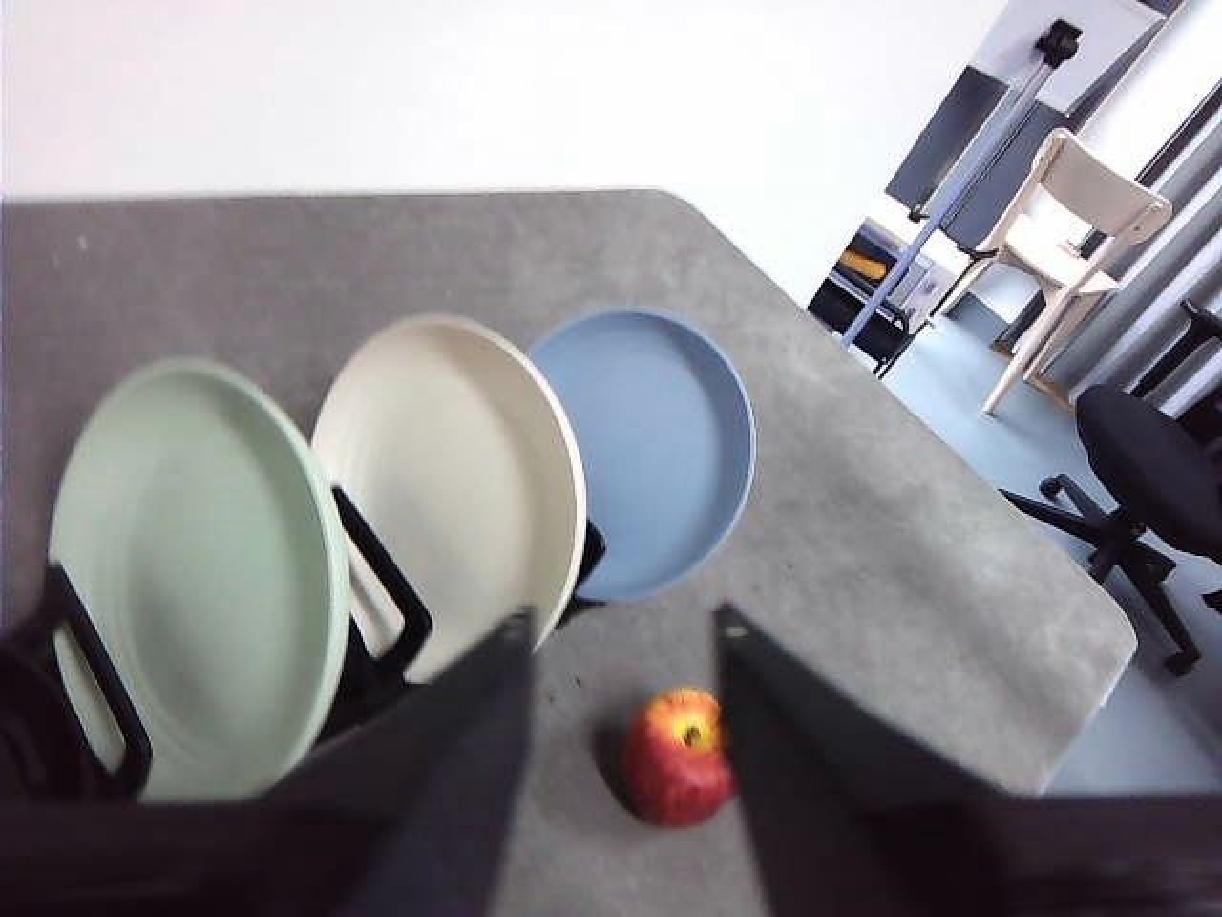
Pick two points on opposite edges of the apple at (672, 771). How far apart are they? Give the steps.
True span ≈ 7.5 cm
Opposite edges: (657, 693), (683, 826)
Span in the image = sqrt((683 - 657)^2 + (826 - 693)^2) = 136 px
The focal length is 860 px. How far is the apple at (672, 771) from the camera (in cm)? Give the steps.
Distance = focal length * true span / span in the image = 860 * 7.5 / 136 = 47.4 cm
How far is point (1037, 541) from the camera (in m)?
0.924
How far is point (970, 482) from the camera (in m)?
0.952
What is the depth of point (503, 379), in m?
0.464
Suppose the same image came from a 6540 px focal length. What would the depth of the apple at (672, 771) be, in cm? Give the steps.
Distance = focal length * true span / span in the image = 6540 * 7.5 / 136 = 360.7 cm
